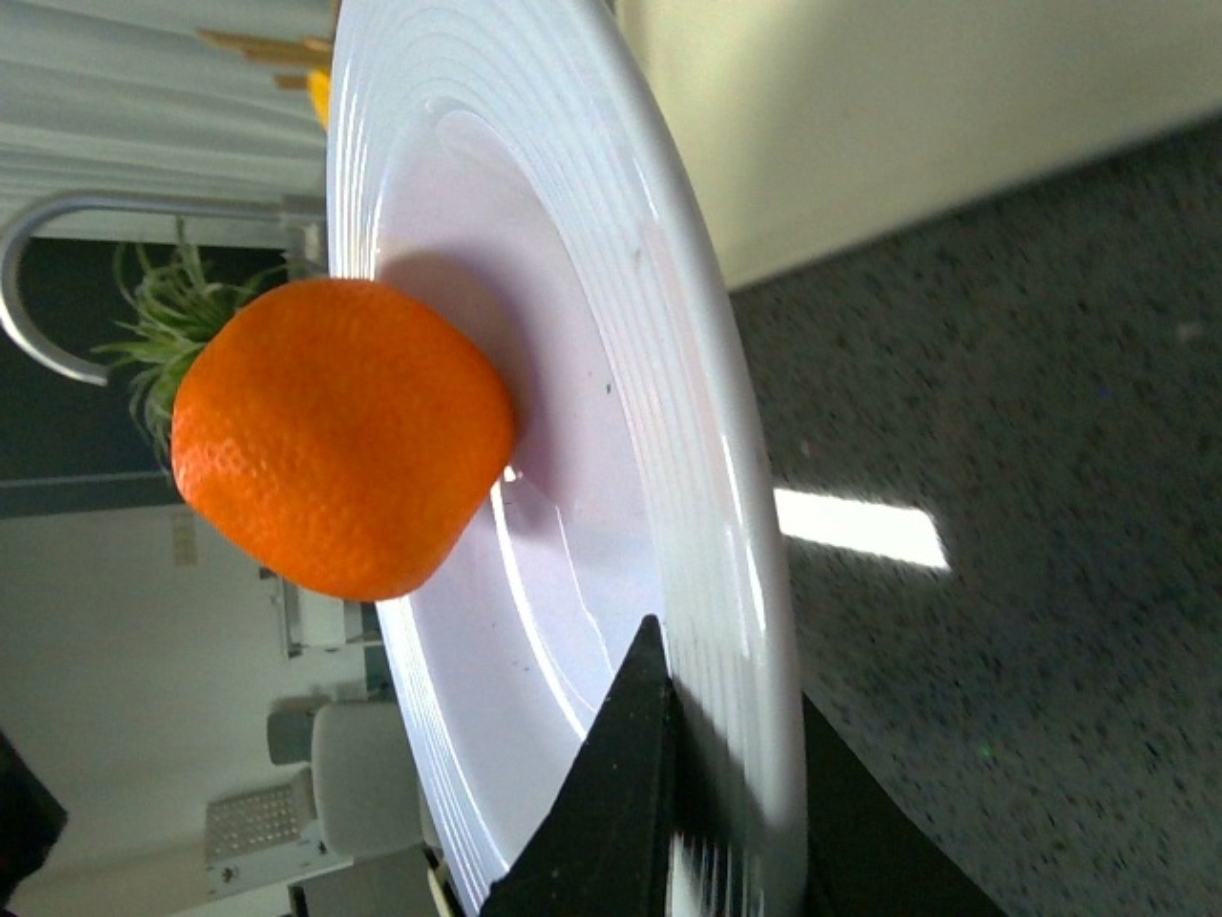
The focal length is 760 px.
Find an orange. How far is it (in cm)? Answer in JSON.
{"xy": [340, 434], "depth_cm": 14.8}
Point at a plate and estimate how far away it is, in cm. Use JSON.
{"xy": [646, 428], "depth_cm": 7.8}
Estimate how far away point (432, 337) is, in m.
0.166
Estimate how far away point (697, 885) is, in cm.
8.2
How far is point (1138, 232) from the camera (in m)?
0.156
